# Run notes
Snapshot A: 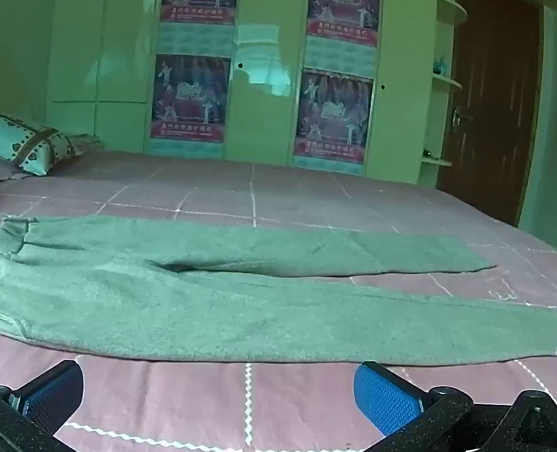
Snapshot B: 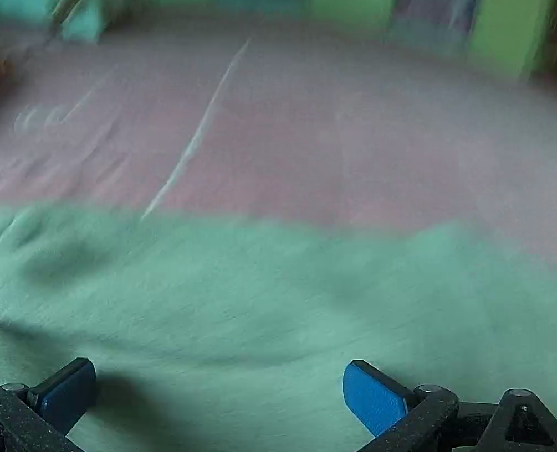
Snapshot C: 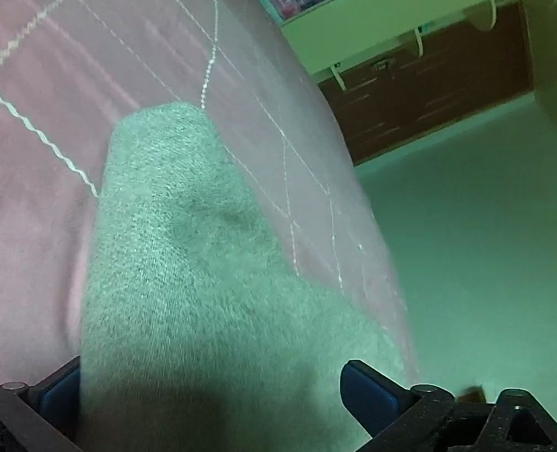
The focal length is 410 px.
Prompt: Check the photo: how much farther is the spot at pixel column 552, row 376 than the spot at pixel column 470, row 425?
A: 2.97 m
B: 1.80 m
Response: B

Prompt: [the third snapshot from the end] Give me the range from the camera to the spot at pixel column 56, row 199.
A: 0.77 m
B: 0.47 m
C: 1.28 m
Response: A

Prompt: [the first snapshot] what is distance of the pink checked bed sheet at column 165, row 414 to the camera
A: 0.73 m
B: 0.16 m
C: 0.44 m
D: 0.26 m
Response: D

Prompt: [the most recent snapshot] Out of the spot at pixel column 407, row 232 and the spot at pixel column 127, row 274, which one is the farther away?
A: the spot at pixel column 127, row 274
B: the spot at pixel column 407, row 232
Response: B

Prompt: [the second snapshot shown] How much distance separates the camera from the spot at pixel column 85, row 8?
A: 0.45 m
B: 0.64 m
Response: B

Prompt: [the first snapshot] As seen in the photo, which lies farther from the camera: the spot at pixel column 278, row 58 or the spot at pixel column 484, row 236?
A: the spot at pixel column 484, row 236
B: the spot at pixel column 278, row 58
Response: B

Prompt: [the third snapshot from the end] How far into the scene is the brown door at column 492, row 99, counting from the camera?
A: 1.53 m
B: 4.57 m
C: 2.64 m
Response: C

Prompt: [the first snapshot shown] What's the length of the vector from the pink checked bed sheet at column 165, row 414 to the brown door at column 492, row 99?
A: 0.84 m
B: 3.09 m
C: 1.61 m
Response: B

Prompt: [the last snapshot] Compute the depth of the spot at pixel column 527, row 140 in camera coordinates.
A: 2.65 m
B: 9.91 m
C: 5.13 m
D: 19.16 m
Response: A

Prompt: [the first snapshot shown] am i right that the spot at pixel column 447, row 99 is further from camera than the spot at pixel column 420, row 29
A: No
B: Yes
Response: B

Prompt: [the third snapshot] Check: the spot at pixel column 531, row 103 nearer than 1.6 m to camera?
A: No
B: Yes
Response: A

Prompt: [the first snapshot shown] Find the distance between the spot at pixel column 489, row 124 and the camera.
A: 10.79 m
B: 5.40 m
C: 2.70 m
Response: C

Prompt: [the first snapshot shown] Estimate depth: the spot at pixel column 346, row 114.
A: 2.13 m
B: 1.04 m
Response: A

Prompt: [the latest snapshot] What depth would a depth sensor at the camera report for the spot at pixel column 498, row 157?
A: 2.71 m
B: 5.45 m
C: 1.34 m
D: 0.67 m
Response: A

